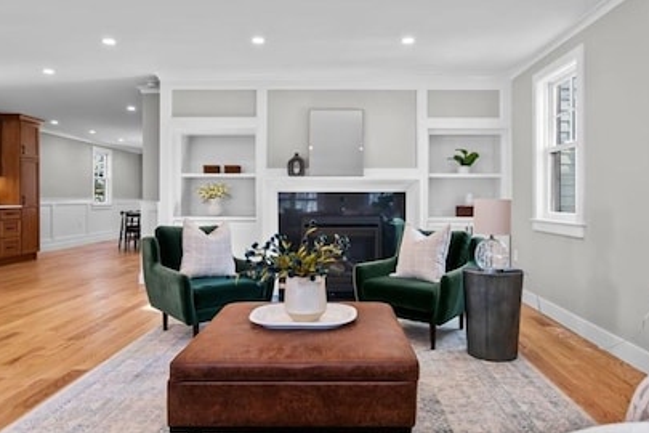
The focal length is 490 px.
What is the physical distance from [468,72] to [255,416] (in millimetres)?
4514

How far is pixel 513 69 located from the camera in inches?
204

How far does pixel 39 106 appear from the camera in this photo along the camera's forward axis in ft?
24.9

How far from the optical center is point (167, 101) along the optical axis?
5590 mm

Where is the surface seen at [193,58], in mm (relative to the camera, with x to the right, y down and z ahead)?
(-1320, -1595, 4921)

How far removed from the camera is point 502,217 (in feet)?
11.7

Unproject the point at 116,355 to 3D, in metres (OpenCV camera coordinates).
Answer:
(-1.43, 0.95, 3.51)

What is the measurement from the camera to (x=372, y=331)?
243 centimetres

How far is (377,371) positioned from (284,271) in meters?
0.77

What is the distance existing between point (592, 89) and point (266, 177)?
11.0ft

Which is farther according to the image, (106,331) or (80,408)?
(106,331)

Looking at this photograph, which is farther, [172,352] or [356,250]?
[356,250]

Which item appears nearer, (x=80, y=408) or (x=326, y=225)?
(x=80, y=408)

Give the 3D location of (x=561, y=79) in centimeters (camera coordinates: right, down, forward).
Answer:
(221, -128, 445)

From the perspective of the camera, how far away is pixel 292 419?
2.00 metres

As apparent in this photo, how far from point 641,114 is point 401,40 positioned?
2.02 meters

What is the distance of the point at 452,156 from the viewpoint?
19.2 ft

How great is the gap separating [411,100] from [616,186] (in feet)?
8.73

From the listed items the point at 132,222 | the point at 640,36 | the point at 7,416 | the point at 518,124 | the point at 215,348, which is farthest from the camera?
the point at 132,222

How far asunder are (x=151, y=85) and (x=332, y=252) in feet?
14.3

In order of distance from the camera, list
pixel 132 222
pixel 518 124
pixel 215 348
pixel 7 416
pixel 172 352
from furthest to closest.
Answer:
pixel 132 222 → pixel 518 124 → pixel 172 352 → pixel 7 416 → pixel 215 348

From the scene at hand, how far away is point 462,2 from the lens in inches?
134

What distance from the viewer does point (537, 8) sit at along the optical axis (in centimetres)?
352
